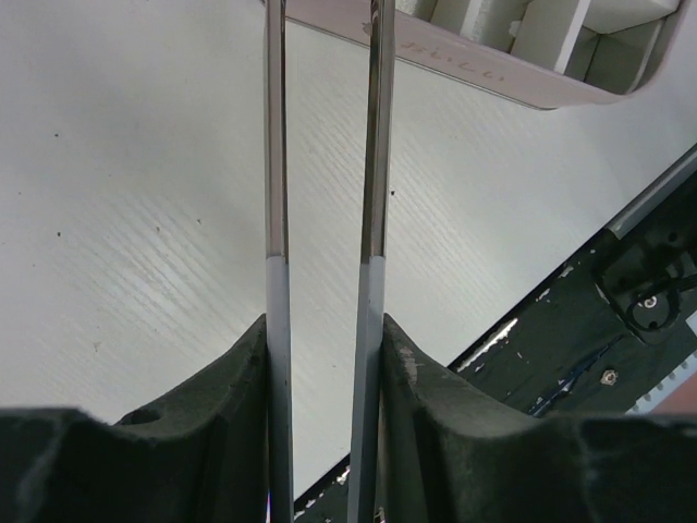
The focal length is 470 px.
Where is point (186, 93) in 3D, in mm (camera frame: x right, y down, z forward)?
(-77, -80, 221)

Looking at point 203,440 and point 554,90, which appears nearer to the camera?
point 203,440

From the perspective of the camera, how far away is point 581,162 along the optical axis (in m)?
0.274

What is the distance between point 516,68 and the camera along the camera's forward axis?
201 mm

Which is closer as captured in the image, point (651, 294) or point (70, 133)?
point (70, 133)

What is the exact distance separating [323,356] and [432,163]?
12.3 cm

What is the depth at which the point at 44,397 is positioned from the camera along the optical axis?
0.788 ft

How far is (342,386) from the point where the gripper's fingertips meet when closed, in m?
0.137

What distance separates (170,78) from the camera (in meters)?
0.218

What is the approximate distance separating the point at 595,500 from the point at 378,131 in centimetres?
9.6

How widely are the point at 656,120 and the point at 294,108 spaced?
0.210 meters

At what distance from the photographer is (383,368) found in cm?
11.9

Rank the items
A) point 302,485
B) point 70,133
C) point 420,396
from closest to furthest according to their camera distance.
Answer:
point 420,396 < point 70,133 < point 302,485

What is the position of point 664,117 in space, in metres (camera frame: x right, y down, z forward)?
(0.183, -0.084, 0.278)

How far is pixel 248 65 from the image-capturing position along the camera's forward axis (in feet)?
0.734

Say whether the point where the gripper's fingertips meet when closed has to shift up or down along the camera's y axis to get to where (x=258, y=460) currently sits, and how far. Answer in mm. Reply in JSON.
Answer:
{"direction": "down", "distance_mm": 26}

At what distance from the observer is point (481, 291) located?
0.917 feet

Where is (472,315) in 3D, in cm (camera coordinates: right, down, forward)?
(7.3, 3.2, 28.2)

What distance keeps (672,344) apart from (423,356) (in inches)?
11.32

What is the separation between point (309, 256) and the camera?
0.252m

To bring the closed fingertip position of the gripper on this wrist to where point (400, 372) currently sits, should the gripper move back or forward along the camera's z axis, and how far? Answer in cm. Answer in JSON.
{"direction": "back", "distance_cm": 5.1}

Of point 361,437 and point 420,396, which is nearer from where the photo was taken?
point 420,396

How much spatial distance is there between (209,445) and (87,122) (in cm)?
20.3

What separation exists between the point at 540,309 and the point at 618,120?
0.385 feet

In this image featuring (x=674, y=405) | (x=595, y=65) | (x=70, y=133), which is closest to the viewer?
(x=70, y=133)

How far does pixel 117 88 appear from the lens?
21.4cm

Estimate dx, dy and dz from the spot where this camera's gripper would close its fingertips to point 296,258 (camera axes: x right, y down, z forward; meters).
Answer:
(-0.021, -0.021, 0.102)
